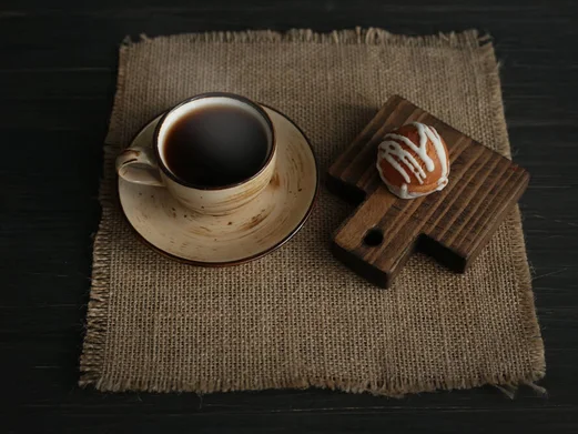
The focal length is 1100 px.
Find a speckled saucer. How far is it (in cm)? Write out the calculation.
Location: (235, 225)
Opposite edges: (138, 234), (317, 183)
Apparent size = √((317 − 138)² + (234 − 183)²) = 186 px
Real size ≈ 14.0 cm
Depth = focal length × real size ÷ apparent size = 1100 × 14.0 ÷ 186 = 82.8 cm
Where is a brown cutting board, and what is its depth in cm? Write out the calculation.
Location: (423, 215)
Opposite edges: (334, 233), (527, 178)
Apparent size = √((527 − 334)² + (233 − 178)²) = 201 px
Real size ≈ 15.1 cm
Depth = focal length × real size ÷ apparent size = 1100 × 15.1 ÷ 201 = 82.6 cm
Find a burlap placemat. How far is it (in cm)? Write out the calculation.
Location: (303, 275)
Opposite edges: (93, 255), (519, 219)
Apparent size = √((519 − 93)² + (255 − 219)²) = 428 px
Real size ≈ 32.3 cm
Depth = focal length × real size ÷ apparent size = 1100 × 32.3 ÷ 428 = 83.0 cm
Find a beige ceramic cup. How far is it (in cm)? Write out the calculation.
Location: (184, 190)
Opposite edges: (115, 165), (274, 155)
Apparent size = √((274 − 115)² + (165 − 155)²) = 159 px
Real size ≈ 11.5 cm
Depth = focal length × real size ÷ apparent size = 1100 × 11.5 ÷ 159 = 79.6 cm
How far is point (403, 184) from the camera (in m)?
0.812
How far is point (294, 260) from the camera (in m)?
0.840
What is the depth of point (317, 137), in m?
0.898
